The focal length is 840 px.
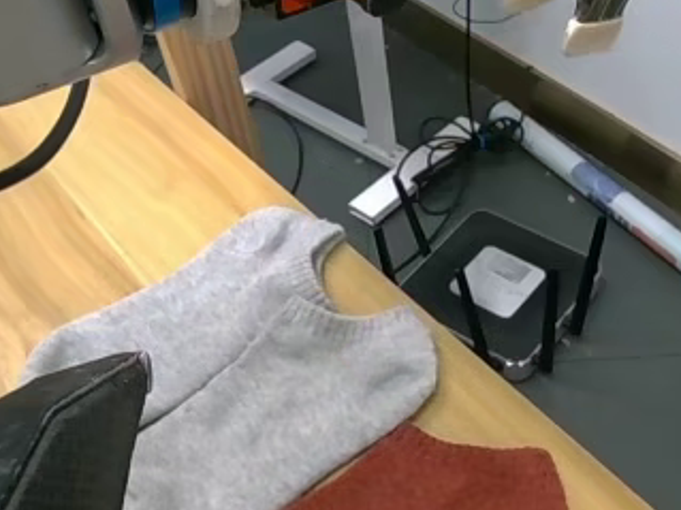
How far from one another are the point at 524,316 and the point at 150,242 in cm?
75.0

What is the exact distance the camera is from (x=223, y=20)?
24.5 cm

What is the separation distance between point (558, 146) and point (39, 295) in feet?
3.45

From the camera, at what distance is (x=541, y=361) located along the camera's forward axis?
43.32 inches

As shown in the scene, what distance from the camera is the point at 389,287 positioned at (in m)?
0.45

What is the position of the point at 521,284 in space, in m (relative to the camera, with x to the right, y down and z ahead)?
(0.256, 0.042, 1.172)

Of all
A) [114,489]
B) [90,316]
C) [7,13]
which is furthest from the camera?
[90,316]

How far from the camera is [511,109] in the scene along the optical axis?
4.654 feet

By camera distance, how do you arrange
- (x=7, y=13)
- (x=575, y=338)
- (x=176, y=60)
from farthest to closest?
(x=575, y=338) > (x=176, y=60) > (x=7, y=13)

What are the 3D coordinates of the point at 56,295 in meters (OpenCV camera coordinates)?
(-0.159, 0.023, 0.470)

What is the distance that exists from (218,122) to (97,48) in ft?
1.23

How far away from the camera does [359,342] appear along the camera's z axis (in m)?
0.42

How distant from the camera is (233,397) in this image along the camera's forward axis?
0.40 meters

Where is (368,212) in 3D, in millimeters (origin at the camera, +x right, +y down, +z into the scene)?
(45, -68, 1344)

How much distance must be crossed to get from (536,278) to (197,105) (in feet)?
2.30

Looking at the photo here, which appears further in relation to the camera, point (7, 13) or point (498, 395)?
point (498, 395)

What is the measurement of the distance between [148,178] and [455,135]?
96.2cm

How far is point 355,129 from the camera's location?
150.3 centimetres

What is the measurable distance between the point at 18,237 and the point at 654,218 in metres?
0.98

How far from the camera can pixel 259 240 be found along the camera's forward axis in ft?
1.53

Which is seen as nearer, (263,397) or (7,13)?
(7,13)

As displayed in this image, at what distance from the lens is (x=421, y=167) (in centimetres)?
138.4

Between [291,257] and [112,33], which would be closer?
[112,33]
